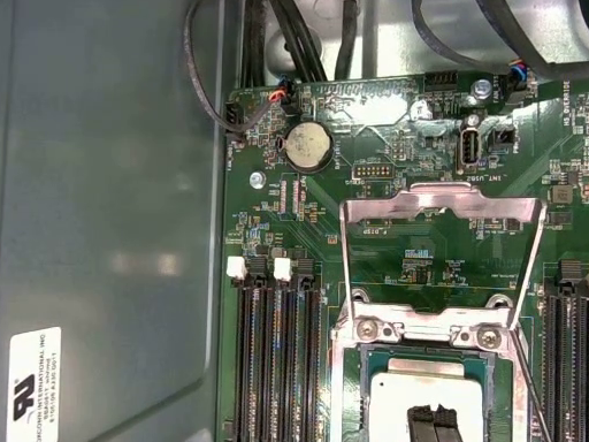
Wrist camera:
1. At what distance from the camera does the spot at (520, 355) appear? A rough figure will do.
~16 cm
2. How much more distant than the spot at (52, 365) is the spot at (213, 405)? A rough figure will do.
~9 cm
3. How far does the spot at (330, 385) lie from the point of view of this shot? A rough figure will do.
~19 cm
